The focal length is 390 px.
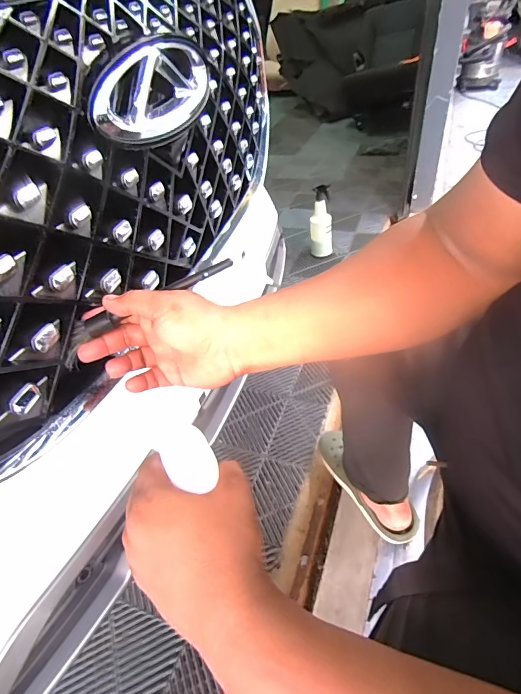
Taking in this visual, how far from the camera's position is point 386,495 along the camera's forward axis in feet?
2.60

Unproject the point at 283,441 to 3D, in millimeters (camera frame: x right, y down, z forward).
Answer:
(61, 256, 1059)

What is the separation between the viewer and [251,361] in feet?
1.21

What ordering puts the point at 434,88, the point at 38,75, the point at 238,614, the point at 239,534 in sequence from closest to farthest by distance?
the point at 238,614
the point at 239,534
the point at 38,75
the point at 434,88

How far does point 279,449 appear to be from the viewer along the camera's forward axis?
1.04 metres

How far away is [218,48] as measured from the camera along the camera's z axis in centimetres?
53.4

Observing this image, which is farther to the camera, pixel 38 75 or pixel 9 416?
pixel 9 416

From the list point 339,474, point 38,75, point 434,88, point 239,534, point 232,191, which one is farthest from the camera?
point 434,88

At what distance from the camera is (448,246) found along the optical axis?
345 mm

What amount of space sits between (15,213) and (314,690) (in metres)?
0.37

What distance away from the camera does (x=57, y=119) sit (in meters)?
0.33

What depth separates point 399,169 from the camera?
2413mm

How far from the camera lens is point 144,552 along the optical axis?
0.26 metres

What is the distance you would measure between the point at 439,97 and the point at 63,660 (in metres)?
2.14

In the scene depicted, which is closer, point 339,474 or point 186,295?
point 186,295

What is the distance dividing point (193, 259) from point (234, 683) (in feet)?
1.62

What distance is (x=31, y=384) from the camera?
36.4cm

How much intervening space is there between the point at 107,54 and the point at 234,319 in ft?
0.91

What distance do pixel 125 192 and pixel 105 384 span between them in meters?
0.21

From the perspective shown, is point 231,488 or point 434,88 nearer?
point 231,488

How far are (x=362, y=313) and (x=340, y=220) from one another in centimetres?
177.5

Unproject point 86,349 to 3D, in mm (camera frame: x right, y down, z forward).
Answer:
(-173, 3, 389)

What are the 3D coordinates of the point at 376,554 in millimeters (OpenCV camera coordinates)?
(246, 443, 835)
